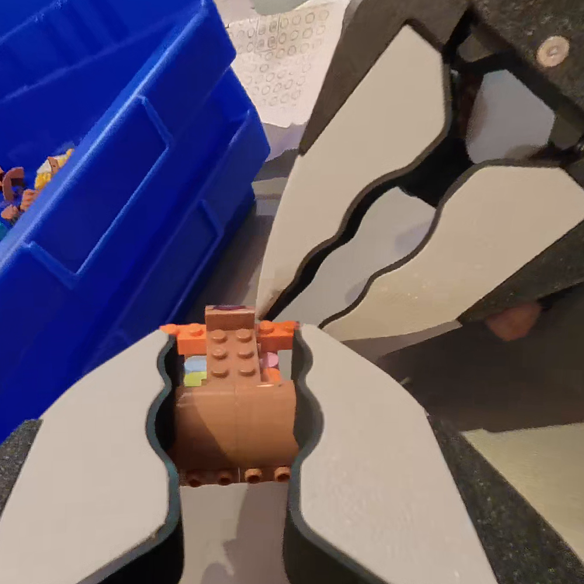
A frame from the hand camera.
Q: Where along the depth axis is the orange cross plate near x=193, y=335, counting from the camera? (Unit: mm) Reply in plain English.
A: 149mm or so.
Q: From the camera's viewpoint, is the small brown brick assembly near x=234, y=421 closer in than the blue plastic bin near x=101, y=184? (Y/N)
A: Y
Q: Taking 800mm as the threshold, is the printed sheet near x=278, y=63 beyond it from the camera? (Y/N)
A: N
Q: Which is farther out, the point at x=142, y=137 or the point at x=445, y=302? Reply in plain English.
A: That's the point at x=142, y=137.
Q: The point at x=424, y=188 and the point at x=393, y=0: which one is nearer to the camera? Reply in plain English.
A: It's the point at x=393, y=0.
